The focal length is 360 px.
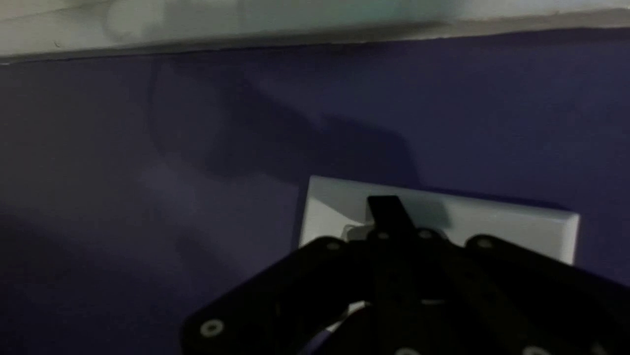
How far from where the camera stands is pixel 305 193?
0.205 meters

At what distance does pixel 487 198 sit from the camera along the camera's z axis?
6.30 inches

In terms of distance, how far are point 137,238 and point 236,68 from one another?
147 millimetres

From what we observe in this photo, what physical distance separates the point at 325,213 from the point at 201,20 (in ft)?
0.493

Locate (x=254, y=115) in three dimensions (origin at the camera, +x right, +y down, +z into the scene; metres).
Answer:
(-0.039, -0.040, 0.225)

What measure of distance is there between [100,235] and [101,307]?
0.184 feet

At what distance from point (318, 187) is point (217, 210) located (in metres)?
0.077

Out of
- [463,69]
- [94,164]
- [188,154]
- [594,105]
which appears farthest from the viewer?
[94,164]

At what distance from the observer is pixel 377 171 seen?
185mm

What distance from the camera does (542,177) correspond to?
0.495 feet

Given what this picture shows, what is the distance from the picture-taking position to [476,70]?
165 millimetres

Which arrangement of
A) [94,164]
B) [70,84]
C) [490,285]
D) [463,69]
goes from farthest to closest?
[70,84]
[94,164]
[463,69]
[490,285]

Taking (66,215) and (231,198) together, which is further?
(66,215)

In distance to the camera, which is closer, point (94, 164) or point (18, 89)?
point (94, 164)

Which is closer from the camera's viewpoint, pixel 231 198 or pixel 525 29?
pixel 525 29

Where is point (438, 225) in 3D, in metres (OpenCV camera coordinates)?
(0.056, 0.021, 0.166)

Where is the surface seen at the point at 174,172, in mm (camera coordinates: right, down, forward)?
(-101, -5, 256)

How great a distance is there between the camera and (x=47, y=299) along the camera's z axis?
0.323m

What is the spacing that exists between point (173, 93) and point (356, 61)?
0.463ft

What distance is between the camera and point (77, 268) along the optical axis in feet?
1.000

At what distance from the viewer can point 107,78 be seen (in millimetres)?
302

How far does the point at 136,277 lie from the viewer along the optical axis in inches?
10.59

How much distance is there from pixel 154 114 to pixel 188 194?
2.78 inches
